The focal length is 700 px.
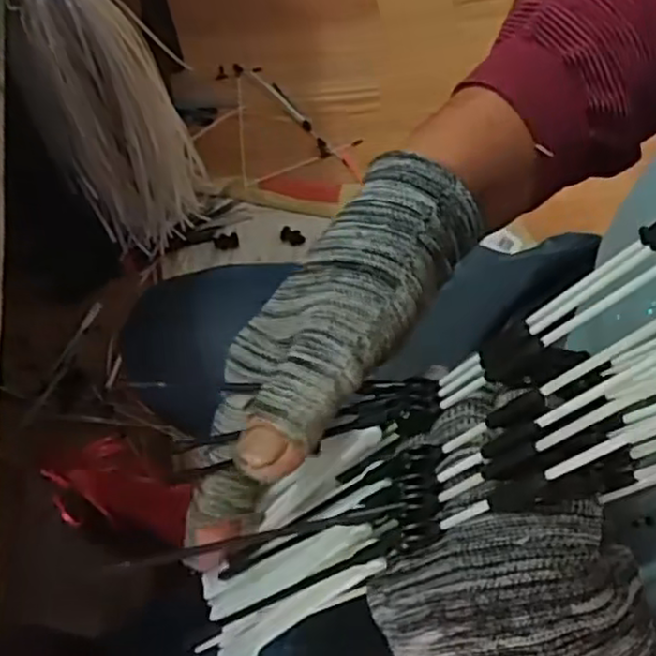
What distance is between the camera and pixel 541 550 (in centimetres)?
17.0

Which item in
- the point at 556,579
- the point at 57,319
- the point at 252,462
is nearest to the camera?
the point at 556,579

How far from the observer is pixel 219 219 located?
1198 millimetres

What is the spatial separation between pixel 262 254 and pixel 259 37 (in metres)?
0.60

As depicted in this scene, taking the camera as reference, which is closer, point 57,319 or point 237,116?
point 57,319

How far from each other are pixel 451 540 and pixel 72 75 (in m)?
0.78

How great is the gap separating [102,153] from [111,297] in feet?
1.14

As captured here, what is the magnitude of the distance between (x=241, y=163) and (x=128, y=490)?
83.5 centimetres

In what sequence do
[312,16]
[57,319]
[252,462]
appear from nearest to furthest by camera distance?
1. [252,462]
2. [57,319]
3. [312,16]

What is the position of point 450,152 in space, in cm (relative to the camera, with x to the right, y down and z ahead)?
(4.7, -6.8, 27.1)

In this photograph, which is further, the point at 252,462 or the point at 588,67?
the point at 588,67

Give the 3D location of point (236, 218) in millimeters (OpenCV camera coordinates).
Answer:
(-154, -185, 1212)

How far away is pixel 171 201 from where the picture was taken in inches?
43.65

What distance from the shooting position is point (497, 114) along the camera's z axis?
0.894 ft

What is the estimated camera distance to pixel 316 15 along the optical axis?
152.8cm

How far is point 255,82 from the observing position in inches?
53.27

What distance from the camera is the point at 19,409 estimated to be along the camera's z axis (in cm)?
111.4

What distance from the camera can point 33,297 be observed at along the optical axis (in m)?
1.13

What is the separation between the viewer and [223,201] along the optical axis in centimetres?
123.5

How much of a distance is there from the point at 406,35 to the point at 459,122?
120.0 centimetres

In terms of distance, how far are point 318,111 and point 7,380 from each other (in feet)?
2.32

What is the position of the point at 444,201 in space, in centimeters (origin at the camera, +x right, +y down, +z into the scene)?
(4.4, -4.7, 26.2)

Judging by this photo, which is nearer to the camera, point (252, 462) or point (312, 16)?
point (252, 462)
